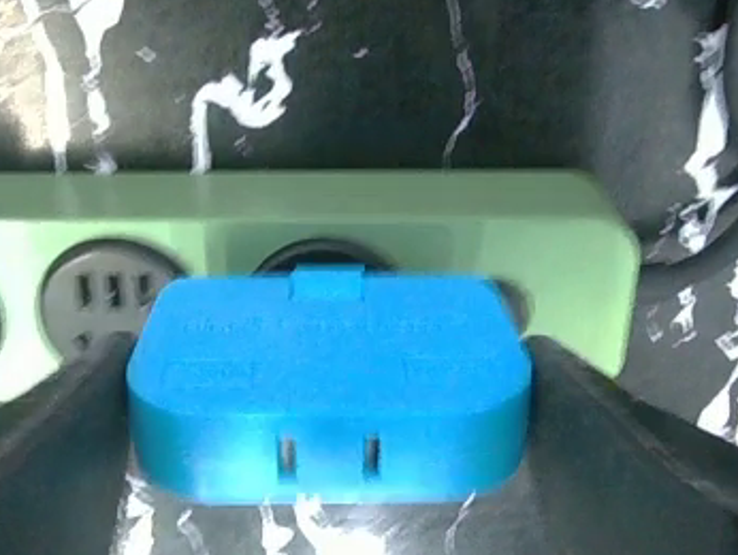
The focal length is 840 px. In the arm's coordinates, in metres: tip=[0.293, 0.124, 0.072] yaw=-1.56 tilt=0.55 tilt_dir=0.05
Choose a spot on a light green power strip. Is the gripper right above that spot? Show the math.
Light green power strip: pixel (540, 231)
Where the gripper would land: (329, 354)
Gap right in the picture ≈ 0.043 m
Gap up in the picture ≈ 0.013 m
Picture right, in the arm's axes = (cos(yaw), sin(yaw)) = (cos(-1.56), sin(-1.56)) = (0.011, -1.000)
Picture up, in the arm's axes = (-sin(yaw), cos(yaw)) = (1.000, 0.011)
Move = gap right × picture right + gap up × picture up = 0.043 × (0.011, -1.000) + 0.013 × (1.000, 0.011) = (0.013, -0.043) m
Target = tip + move = (0.293, 0.124) + (0.013, -0.043) = (0.306, 0.081) m
Distance to move = √(0.013² + (-0.043)²) = 0.045 m
Lined up (within 0.02 m)? 0.045 ≥ 0.02, so no
